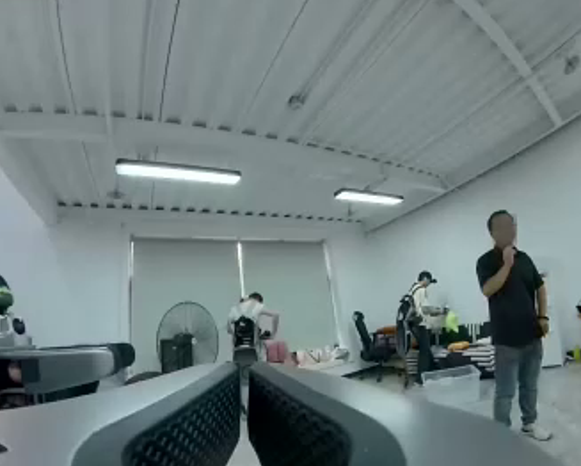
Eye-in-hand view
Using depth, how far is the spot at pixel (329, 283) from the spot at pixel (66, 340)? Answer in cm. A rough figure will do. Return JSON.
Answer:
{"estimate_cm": 446}
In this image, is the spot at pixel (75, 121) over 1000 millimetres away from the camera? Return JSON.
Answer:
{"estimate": true}
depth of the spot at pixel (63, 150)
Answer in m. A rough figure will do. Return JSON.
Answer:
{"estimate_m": 2.07}
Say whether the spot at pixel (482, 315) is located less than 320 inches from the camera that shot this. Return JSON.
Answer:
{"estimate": true}
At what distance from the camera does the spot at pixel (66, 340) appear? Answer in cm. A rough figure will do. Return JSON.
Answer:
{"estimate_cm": 273}
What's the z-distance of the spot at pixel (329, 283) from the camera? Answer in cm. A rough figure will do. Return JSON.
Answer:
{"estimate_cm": 508}
